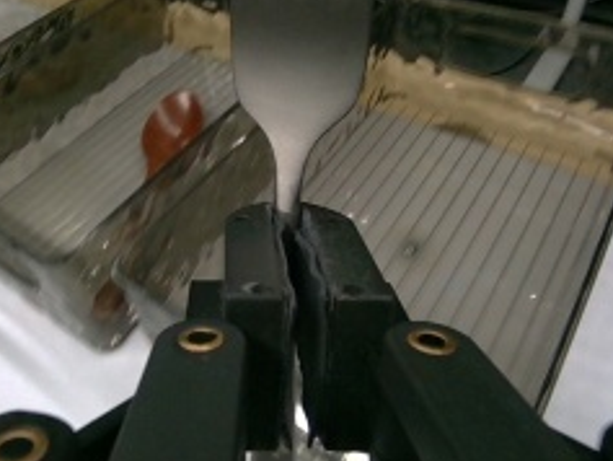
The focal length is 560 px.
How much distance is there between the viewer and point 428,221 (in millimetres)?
328

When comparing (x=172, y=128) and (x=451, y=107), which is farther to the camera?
(x=451, y=107)

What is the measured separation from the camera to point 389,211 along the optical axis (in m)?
0.334

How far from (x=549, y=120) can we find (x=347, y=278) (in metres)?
0.323

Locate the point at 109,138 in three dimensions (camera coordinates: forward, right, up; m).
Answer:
(0.386, -0.141, 0.066)

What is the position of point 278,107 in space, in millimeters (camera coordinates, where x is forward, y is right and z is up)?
(93, -5, 20)

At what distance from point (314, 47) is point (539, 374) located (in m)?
0.224

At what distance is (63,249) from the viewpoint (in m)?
0.320

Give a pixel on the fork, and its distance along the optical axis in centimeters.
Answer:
(301,40), 9.1 centimeters

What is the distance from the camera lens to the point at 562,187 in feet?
1.129

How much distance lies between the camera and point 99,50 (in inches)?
15.58

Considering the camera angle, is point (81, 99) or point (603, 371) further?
point (81, 99)

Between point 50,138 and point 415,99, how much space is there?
25.5cm

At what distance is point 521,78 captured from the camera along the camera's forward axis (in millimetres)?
354

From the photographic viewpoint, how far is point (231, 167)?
0.969ft

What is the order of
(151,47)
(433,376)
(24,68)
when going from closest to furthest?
1. (433,376)
2. (24,68)
3. (151,47)

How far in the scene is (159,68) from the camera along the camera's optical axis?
0.438m
